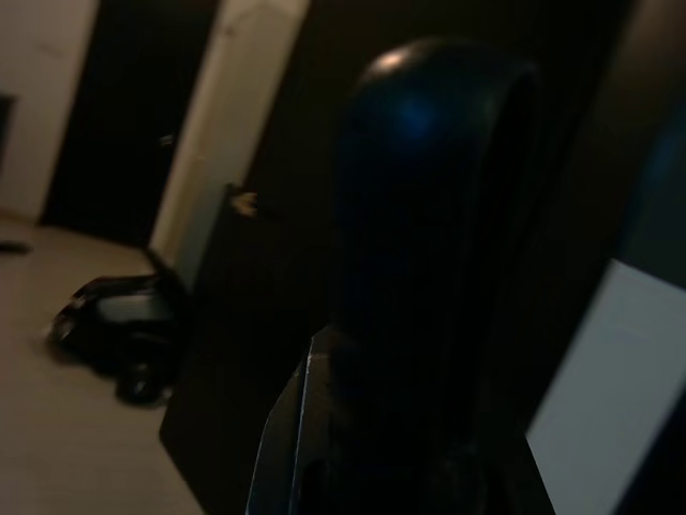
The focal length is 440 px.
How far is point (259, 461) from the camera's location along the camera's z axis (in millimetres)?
70

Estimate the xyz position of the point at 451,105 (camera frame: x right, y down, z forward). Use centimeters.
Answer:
(1.1, -1.5, 4.3)

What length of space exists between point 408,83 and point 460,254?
20 millimetres

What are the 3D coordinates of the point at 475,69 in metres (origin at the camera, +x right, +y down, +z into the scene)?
(0.014, -0.020, 0.046)

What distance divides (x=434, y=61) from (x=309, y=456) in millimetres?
59

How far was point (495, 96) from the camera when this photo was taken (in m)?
0.046

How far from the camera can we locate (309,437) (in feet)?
0.231

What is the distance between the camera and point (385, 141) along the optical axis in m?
0.044

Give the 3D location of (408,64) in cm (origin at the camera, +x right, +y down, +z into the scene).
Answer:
(0.7, -2.0, 4.5)

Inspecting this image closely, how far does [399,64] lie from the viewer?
46 mm

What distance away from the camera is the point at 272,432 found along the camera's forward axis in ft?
0.242

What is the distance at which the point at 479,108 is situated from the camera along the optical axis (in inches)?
1.75

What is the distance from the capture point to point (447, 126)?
0.043 m

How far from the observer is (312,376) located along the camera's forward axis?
0.083 m
